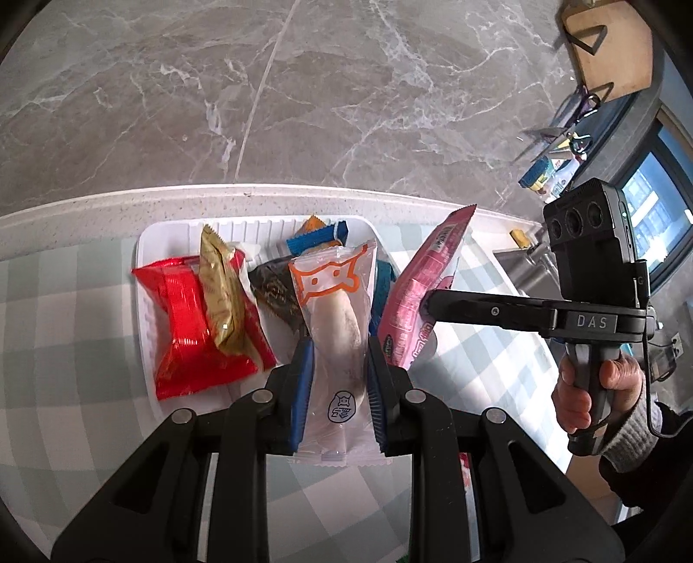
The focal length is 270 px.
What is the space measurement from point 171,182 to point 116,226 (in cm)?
8.3

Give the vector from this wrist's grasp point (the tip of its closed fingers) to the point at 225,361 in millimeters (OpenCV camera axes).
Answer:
(-91, 31, 61)

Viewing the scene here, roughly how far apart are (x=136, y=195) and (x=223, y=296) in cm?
16.7

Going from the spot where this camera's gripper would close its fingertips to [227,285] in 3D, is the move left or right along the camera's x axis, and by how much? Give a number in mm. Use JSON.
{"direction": "left", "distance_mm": 85}

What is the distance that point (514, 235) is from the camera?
3.010ft

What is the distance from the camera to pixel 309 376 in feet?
0.331

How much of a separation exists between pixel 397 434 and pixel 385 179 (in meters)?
0.387

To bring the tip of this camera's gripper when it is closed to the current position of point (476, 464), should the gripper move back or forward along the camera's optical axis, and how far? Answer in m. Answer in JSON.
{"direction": "back", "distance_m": 0.074}

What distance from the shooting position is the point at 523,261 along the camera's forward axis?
1.026 meters

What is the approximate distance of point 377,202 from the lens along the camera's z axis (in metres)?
0.410

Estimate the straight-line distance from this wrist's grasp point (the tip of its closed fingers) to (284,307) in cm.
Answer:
13.4

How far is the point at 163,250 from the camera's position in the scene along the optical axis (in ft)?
0.825

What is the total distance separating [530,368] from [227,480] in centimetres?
61.1

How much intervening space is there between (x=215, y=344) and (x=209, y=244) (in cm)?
7.7

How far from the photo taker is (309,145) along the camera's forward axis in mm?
284

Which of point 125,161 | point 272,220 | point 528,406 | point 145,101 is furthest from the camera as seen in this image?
point 528,406

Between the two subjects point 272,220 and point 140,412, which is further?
point 272,220

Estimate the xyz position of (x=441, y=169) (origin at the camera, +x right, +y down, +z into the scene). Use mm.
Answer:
(181, -195, 427)

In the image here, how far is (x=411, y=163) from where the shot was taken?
0.384 m

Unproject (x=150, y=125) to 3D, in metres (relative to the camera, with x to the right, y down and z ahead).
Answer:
(-0.174, -0.141, 0.170)

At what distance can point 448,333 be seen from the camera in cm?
39.2

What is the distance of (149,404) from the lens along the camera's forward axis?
0.559 feet

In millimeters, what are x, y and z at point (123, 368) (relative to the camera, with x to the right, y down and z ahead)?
(-198, 82, 174)

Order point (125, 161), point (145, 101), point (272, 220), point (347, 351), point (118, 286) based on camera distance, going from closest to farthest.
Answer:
point (347, 351), point (145, 101), point (125, 161), point (118, 286), point (272, 220)

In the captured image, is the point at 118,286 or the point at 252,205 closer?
the point at 118,286

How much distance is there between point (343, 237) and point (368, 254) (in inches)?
6.02
